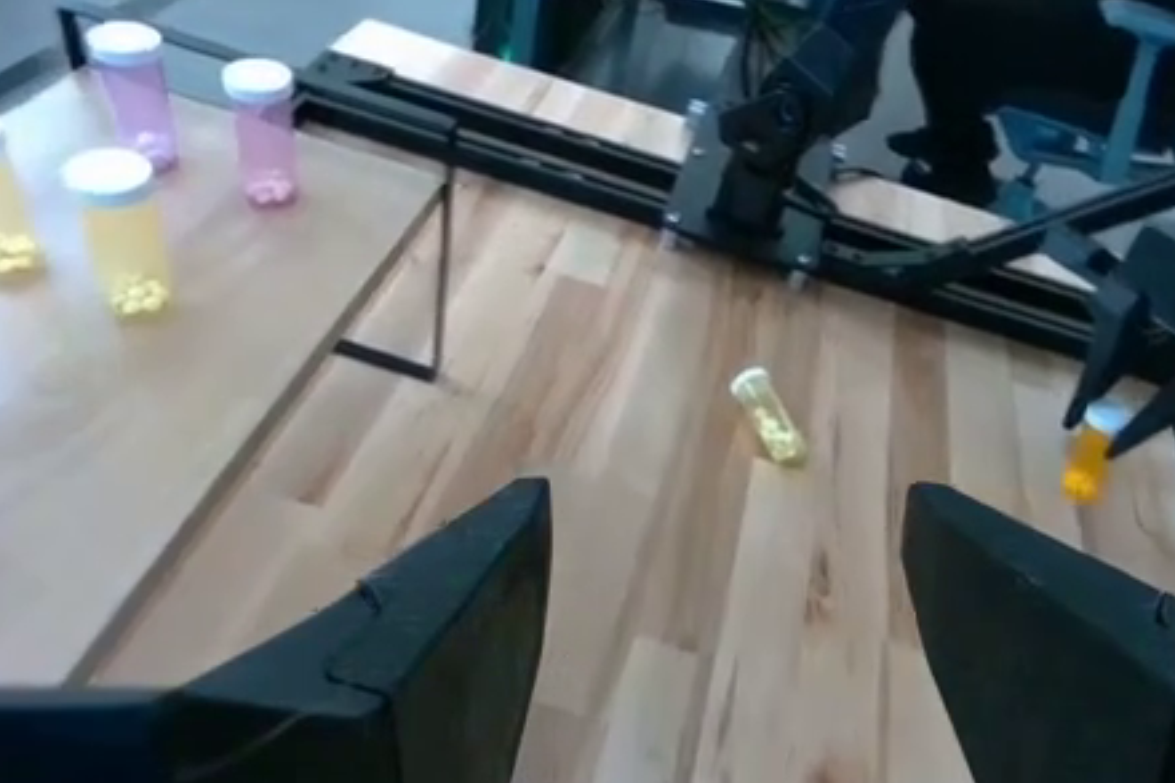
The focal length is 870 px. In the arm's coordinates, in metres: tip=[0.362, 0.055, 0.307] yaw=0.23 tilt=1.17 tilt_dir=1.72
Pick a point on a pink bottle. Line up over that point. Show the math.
Pink bottle: pixel (121, 44)
Going straight down, the gripper lands: below the picture
Error right in the picture ≈ -0.222 m
Error up in the picture ≈ 0.288 m
Picture right, in the arm's axes = (cos(yaw), sin(yaw)) = (cos(0.23), sin(0.23)) = (0.974, 0.228)
Picture up, in the arm's axes = (-sin(yaw), cos(yaw)) = (-0.228, 0.974)
Move = error right * picture right + error up * picture up = -0.222 * (0.974, 0.228) + 0.288 * (-0.228, 0.974) = (-0.282, 0.230) m
New position = tip + move = (0.362, 0.055) + (-0.282, 0.230) = (0.080, 0.285) m
Length of the move = sqrt((-0.282)^2 + 0.230^2) = 0.364 m
Already lined up (within 0.02 m)? 0.364 >= 0.02, so no
